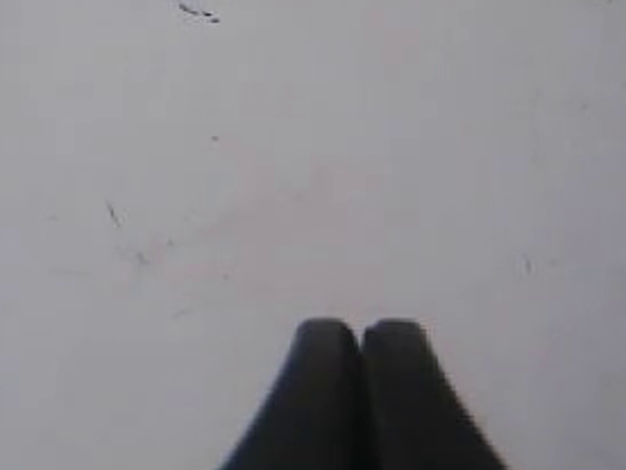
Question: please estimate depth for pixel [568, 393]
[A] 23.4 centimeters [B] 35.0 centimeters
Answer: [A]

